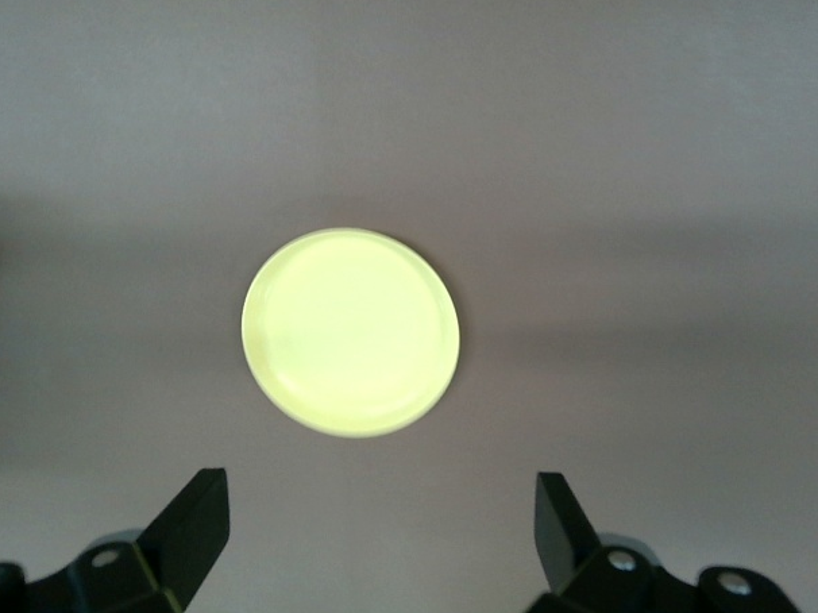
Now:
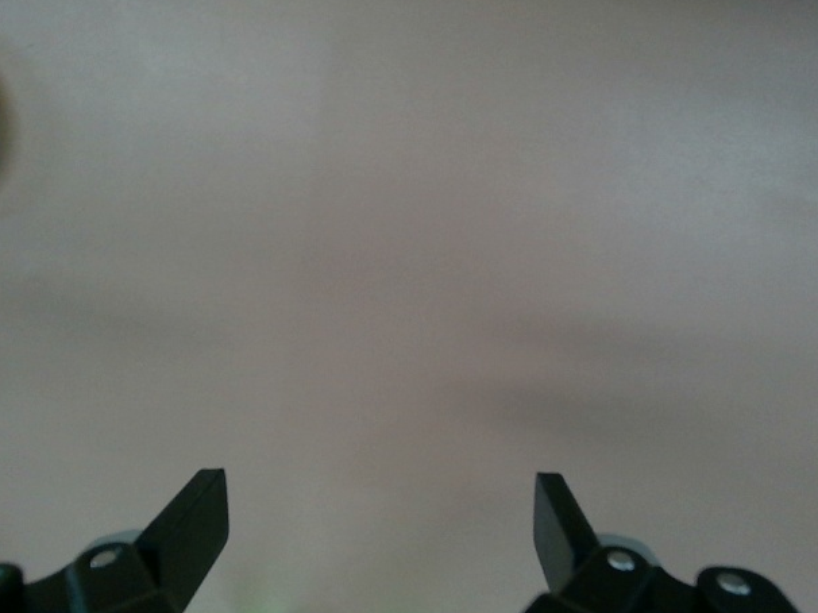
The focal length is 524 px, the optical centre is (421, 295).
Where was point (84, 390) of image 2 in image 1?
[131, 488]
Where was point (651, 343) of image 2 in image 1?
[792, 335]
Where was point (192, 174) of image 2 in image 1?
[184, 236]
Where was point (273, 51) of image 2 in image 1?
[241, 68]
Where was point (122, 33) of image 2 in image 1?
[68, 88]
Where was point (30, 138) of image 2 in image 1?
[6, 231]
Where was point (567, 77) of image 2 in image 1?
[625, 9]
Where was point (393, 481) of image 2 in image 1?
[486, 540]
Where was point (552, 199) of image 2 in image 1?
[629, 176]
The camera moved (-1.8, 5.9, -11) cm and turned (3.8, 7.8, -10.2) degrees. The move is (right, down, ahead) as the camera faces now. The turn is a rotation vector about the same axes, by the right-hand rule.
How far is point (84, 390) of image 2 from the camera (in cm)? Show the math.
Match in image 1: (131, 488)
Lens distortion: small
With the camera's turn undone = (131, 488) rotated by (-3.8, -7.8, 10.2) degrees = (-18, 481)
Disparity in x = -18 - 84 = -102 px
Pixels from centre = -18 - 421 = -439 px
Depth = (focal length · move right - pixels from centre · move ahead) / disparity = (524 · (-1.8) - (-439) · (-11)) / (-102) = (-943.2 - 4829) / (-102) = -5772.2 / (-102) = 56.6 cm
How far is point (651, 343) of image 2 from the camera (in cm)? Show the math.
Match in image 1: (792, 335)
Lens distortion: small
With the camera's turn undone = (792, 335) rotated by (-3.8, -7.8, 10.2) degrees = (683, 420)
Disparity in y = 420 - 343 = 77 px
Pixels from centre = 420 - 295 = 125 px
Depth = (focal length · move down - pixels from centre · move ahead) / disparity = (524 · 5.9 - 125 · (-11)) / 77 = (3091.6 - (-1375)) / 77 = 4466.6 / 77 = 58.0 cm
